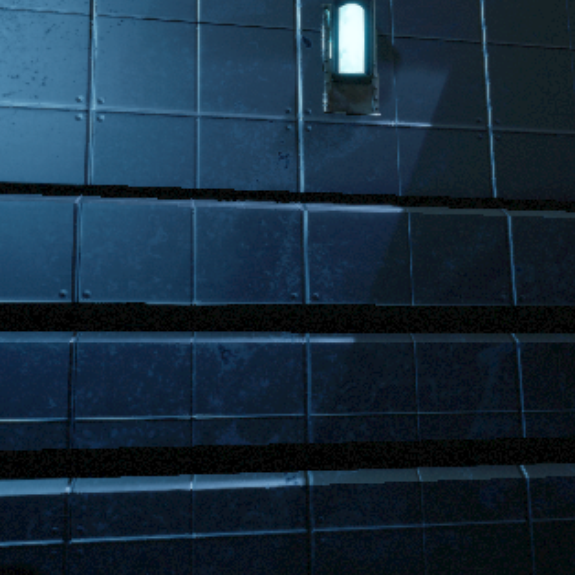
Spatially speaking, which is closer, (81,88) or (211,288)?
(211,288)

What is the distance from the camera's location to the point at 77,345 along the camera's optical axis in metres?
3.87

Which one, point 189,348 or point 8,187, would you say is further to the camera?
point 8,187

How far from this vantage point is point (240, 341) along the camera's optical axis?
395cm

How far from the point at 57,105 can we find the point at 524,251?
3525 millimetres

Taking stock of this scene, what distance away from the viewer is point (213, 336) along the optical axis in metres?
4.00

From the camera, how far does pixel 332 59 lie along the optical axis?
4.71m

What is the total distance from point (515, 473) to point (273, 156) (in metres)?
2.89

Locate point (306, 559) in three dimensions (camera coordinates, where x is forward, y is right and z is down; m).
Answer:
(3.56, 0.13, 1.75)

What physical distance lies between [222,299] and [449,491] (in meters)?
2.01

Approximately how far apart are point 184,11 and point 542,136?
9.63ft

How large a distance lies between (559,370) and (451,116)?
2.15m

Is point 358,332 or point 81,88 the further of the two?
point 81,88

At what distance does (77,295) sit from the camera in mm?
3967

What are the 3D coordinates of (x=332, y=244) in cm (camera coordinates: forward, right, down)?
(418, 33, -28)

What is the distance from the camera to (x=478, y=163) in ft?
15.3

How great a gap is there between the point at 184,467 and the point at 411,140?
9.77 ft

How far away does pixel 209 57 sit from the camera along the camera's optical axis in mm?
4763

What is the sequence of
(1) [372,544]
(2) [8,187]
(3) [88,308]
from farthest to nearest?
(2) [8,187] > (3) [88,308] > (1) [372,544]

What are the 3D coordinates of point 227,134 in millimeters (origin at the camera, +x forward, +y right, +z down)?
(4598, -419, -1095)

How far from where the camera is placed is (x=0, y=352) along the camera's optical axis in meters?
3.83

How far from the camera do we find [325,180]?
4.54 m

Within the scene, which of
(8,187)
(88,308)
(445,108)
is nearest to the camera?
(88,308)
